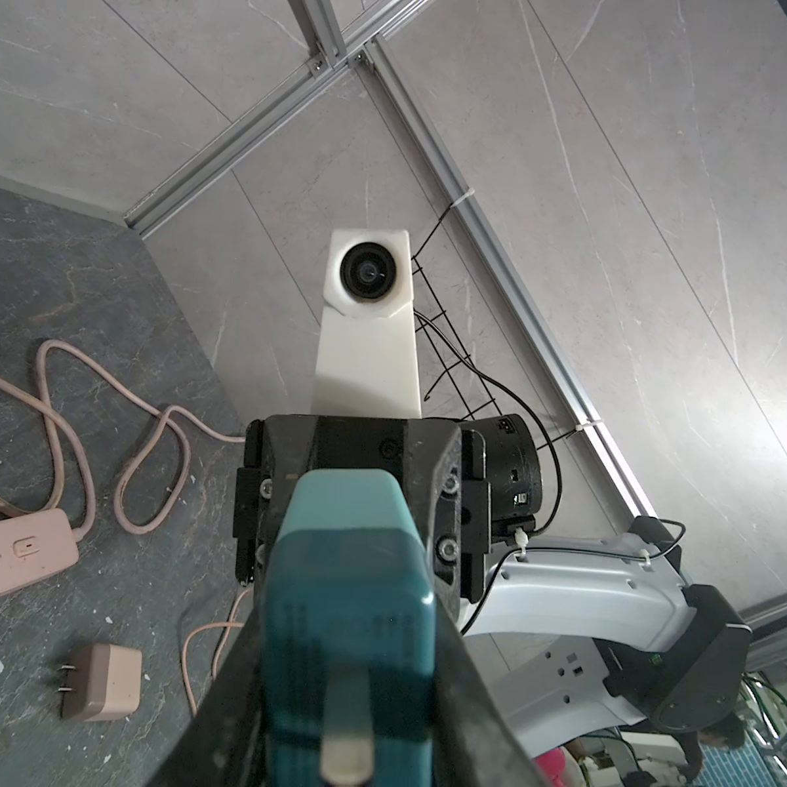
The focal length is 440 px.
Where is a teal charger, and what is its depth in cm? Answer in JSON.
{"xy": [382, 624], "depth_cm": 6.5}
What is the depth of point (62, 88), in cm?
49.2
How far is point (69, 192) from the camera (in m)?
0.630
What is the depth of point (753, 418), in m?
0.620
